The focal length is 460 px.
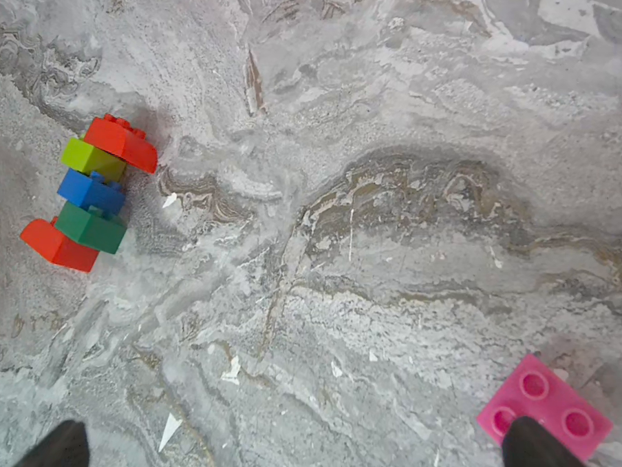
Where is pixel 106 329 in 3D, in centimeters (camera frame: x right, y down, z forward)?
(-13.7, 5.8, 31.3)

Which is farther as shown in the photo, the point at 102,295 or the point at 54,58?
the point at 54,58

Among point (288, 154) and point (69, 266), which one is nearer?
point (288, 154)

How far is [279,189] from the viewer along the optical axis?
0.280 metres

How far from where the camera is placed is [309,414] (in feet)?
0.776

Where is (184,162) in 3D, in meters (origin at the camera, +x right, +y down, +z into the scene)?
(-0.091, -0.048, 0.324)

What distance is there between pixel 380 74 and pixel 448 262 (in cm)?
11.3

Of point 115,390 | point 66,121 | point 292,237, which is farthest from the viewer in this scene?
point 66,121

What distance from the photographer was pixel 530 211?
0.213 m

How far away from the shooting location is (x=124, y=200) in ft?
1.119

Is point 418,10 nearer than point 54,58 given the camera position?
Yes

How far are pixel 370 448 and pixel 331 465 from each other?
0.021 metres

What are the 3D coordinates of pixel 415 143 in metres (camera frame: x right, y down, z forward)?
(0.056, -0.046, 0.247)

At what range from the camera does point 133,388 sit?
0.290 meters

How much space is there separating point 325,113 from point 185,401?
0.579 ft

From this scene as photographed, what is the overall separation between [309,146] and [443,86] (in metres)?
0.083

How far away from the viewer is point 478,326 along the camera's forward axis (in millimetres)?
211

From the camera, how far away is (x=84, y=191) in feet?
1.031

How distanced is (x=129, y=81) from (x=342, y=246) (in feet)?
0.824

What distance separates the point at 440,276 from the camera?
224mm

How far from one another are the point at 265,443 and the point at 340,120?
168 millimetres

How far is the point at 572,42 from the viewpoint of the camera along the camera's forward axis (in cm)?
22.2

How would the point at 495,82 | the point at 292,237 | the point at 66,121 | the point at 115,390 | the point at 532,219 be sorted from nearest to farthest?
the point at 532,219 → the point at 495,82 → the point at 292,237 → the point at 115,390 → the point at 66,121
